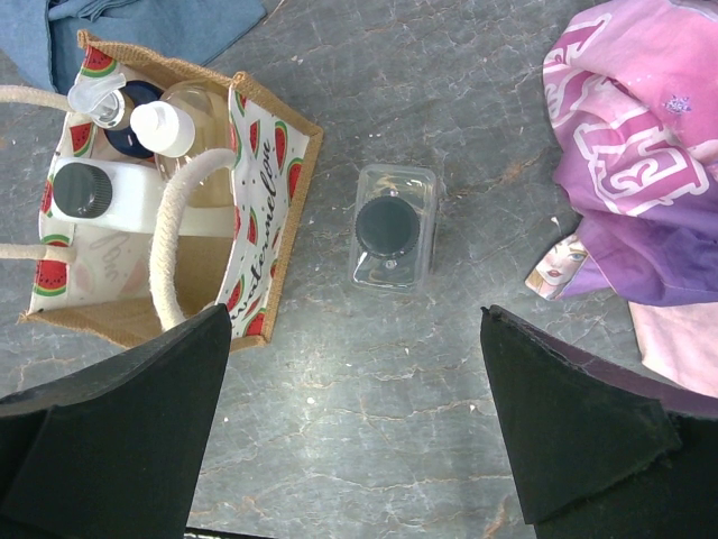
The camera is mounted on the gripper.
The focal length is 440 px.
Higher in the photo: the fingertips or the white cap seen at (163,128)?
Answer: The white cap seen at (163,128) is higher in the photo.
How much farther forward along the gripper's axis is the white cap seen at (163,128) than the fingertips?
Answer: Around 15.0 cm to go.
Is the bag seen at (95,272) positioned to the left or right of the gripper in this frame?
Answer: The bag seen at (95,272)? left.
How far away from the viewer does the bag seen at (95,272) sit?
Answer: 37.4 cm from the camera.
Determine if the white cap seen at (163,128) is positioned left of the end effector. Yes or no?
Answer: Yes.
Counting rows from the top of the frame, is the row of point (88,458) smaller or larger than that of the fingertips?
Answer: The row number is larger for point (88,458).
